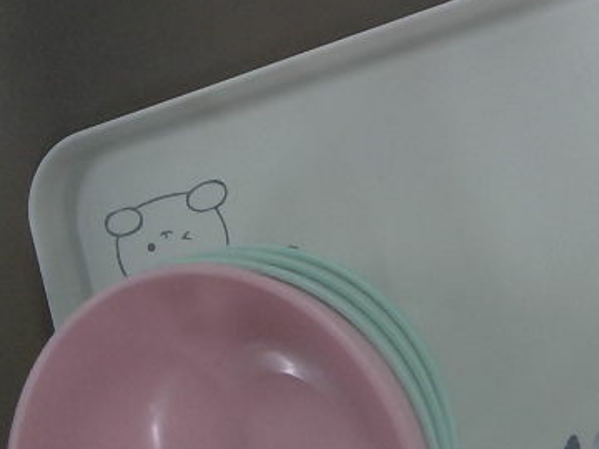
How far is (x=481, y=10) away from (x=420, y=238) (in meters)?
0.091

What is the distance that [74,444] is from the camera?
0.844 ft

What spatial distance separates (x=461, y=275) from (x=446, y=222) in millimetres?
21

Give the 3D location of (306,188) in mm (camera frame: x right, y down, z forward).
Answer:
(3, -15, 313)

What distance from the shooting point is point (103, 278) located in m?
0.346

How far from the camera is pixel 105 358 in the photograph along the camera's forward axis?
252 mm

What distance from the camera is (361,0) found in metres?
0.304

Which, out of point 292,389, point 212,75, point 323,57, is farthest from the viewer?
point 212,75

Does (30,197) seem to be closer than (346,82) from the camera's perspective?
No

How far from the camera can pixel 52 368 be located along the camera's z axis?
244mm

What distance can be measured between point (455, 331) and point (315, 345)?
7.0 cm

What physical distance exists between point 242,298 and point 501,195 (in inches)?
4.33

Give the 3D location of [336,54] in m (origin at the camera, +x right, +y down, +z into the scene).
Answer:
(0.015, -0.068, 0.303)

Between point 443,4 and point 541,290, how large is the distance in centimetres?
11.5

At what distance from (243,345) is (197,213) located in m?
0.080

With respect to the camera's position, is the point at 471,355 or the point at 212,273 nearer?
the point at 212,273

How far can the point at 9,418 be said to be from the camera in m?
0.371

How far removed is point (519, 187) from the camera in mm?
287

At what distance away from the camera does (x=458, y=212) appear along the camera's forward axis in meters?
0.295

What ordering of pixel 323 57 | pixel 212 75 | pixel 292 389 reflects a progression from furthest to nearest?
pixel 212 75 → pixel 323 57 → pixel 292 389

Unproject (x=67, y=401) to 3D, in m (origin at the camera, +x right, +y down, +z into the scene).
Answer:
(-0.073, 0.055, 0.252)

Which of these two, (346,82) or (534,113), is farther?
(346,82)

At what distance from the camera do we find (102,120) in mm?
345
